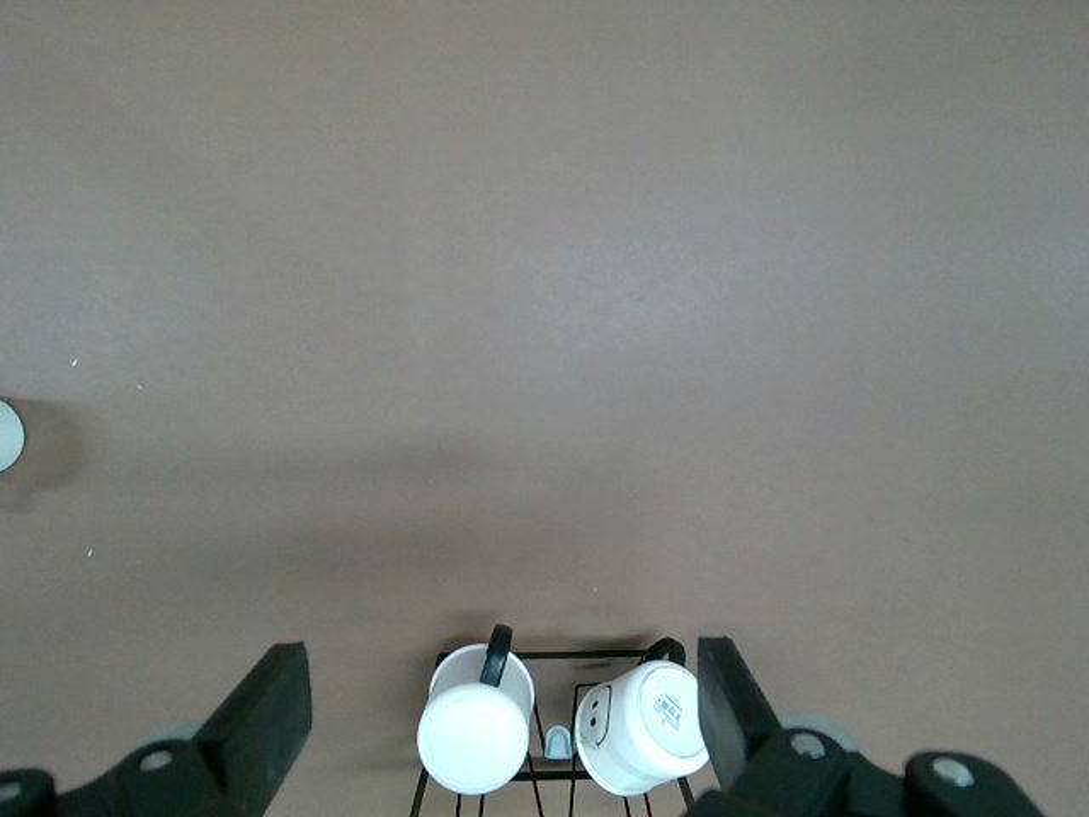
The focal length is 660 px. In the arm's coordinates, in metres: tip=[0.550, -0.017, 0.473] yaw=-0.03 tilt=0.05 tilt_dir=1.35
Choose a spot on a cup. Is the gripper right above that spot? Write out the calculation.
Cup: pixel (473, 724)
Going straight down, the gripper lands at: (528, 439)
Offset right in the image ≈ -0.043 m
Offset up in the image ≈ -0.198 m
Image right, in the arm's axes = (cos(yaw), sin(yaw)) = (cos(-0.03), sin(-0.03)) = (1.000, -0.030)
Image up, in the arm's axes = (-sin(yaw), cos(yaw)) = (0.030, 1.000)
Move = offset right * image right + offset up * image up = -0.043 * (1.000, -0.030) + (-0.198) * (0.030, 1.000) = (-0.049, -0.197) m
New position = tip + move = (0.550, -0.017) + (-0.049, -0.197) = (0.501, -0.214) m
Distance to move = sqrt((-0.049)^2 + (-0.197)^2) = 0.203 m
Lined up (within 0.02 m)? 0.203 >= 0.02, so no
